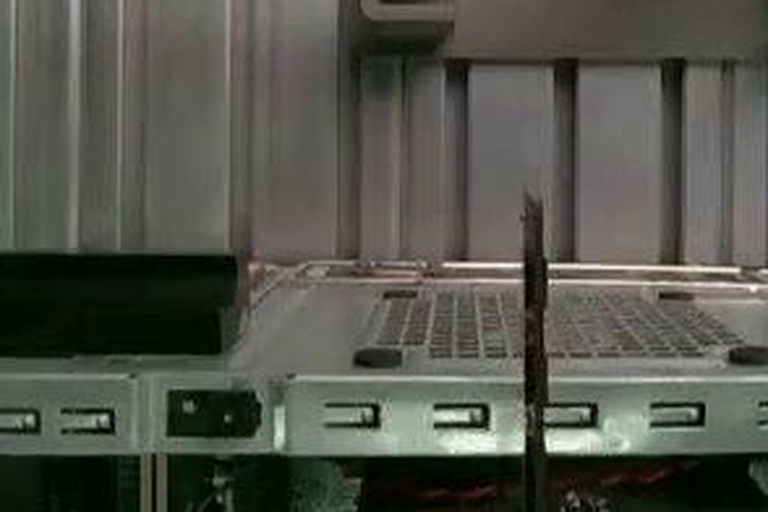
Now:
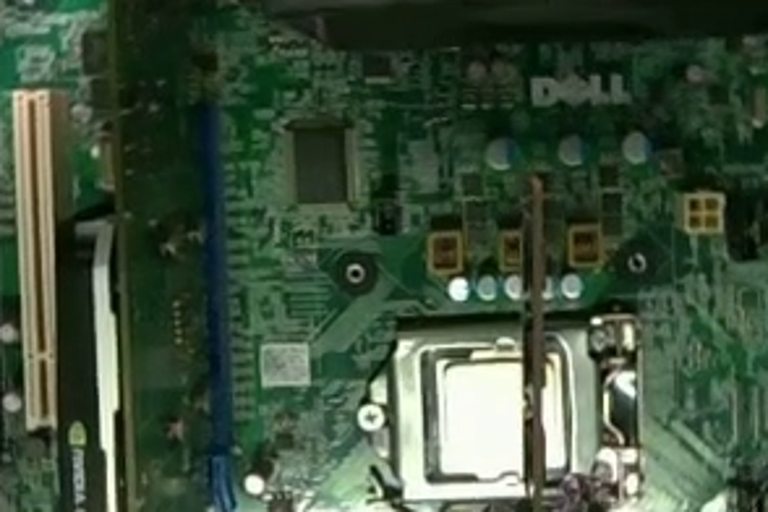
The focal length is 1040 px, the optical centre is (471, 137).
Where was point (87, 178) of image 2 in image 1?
hidden
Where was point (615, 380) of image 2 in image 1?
out of view
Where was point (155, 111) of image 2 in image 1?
hidden
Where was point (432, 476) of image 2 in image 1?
out of view
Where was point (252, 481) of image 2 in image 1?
out of view
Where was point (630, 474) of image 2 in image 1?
out of view
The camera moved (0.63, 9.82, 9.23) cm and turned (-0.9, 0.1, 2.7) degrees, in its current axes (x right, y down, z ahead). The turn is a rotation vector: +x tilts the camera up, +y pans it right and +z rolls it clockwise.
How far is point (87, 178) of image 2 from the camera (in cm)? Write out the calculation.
Match in image 1: hidden, so can't triangulate
Depth ≈ 26.8 cm
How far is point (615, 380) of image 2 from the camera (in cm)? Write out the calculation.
Match in image 1: out of view, so can't triangulate
Depth ≈ 27.5 cm
